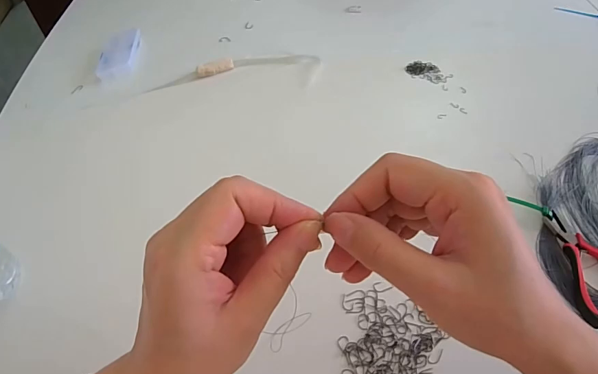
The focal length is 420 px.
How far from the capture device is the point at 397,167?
18.7 centimetres

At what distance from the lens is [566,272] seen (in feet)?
1.080

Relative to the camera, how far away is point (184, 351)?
174 millimetres

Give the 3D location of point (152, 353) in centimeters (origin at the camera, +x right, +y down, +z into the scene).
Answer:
(-7.0, 7.9, 18.2)

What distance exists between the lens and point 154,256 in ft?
0.584

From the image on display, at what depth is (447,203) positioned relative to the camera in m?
0.172

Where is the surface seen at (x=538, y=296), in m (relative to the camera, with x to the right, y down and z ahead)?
(0.104, 0.044, 0.155)

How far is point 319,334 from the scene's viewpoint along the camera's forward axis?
33.2 centimetres

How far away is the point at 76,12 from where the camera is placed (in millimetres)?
828

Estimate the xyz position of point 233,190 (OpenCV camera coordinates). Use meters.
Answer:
(-0.029, 0.002, 0.185)

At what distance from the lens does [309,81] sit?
0.536 m

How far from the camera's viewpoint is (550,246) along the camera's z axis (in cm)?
34.6
